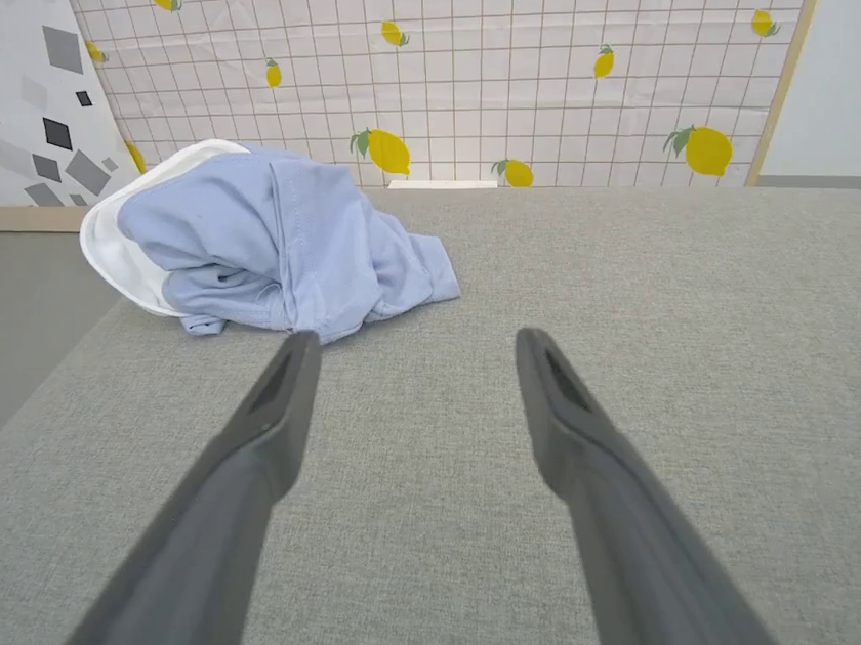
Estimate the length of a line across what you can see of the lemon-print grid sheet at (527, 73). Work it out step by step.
Physical size ≈ 122.9 cm
Edge pixels: (99, 73), (781, 73)
Apparent size = 781 − 99 = 682 px
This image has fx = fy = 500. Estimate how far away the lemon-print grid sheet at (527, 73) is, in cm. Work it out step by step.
Distance from the camera = focal length × physical size ÷ apparent size = 500 × 122.9 ÷ 682 = 90.1 cm
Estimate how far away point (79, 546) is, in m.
0.238
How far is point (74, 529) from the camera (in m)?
0.245
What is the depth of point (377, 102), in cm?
93.1
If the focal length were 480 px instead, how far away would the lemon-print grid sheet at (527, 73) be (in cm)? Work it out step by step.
Distance from the camera = focal length × physical size ÷ apparent size = 480 × 122.9 ÷ 682 = 86.5 cm
